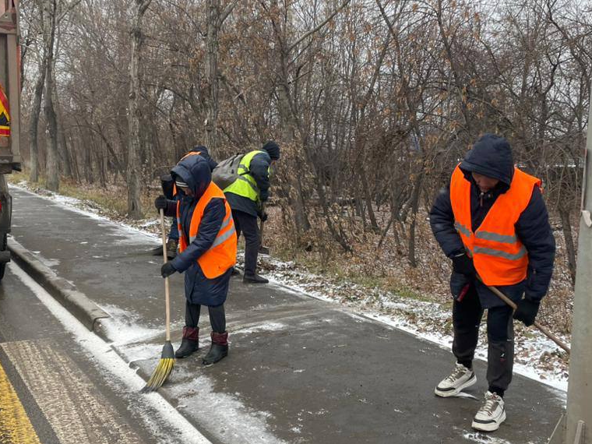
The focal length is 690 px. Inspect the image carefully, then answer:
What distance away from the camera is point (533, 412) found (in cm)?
449

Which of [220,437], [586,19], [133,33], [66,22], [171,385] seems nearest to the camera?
[220,437]

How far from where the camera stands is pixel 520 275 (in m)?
4.09

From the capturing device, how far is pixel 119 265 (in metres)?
9.53

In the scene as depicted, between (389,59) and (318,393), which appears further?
(389,59)

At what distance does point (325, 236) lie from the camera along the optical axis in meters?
10.3

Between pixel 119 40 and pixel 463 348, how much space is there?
21.1 m

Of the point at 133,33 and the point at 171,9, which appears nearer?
the point at 133,33

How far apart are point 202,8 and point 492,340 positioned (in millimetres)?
15604

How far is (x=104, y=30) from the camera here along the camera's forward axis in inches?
1013

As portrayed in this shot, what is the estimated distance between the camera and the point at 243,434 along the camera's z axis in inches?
164

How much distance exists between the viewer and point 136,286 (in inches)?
322

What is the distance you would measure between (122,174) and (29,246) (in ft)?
57.1

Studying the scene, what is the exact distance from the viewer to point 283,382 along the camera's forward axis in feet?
16.5

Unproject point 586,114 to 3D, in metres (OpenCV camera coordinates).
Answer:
(4.19, -1.55, 10.10)

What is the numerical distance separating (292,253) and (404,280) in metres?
1.89

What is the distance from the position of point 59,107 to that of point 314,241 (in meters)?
25.8

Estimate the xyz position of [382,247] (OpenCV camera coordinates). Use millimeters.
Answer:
(1359, 404, 10930)

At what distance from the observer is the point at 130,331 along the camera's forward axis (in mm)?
6308

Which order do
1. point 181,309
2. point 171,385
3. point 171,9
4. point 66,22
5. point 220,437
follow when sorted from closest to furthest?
point 220,437, point 171,385, point 181,309, point 171,9, point 66,22

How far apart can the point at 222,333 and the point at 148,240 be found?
6.87 m

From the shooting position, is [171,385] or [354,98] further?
[354,98]

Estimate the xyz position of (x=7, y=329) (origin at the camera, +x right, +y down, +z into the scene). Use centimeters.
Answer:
(-280, 105, 656)
